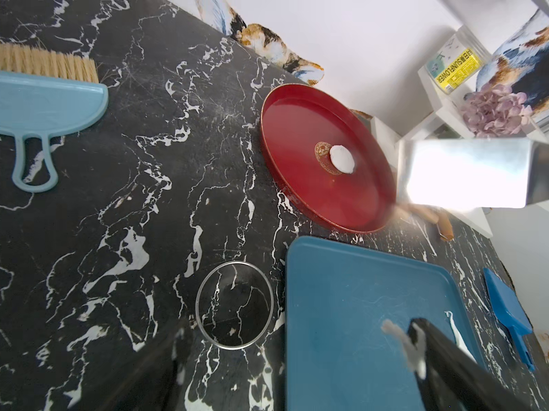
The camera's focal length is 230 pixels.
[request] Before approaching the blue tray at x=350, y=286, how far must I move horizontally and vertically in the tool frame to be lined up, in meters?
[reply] Right 0.069 meters, down 0.156 meters.
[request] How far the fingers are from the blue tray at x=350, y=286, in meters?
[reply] 0.243 meters.
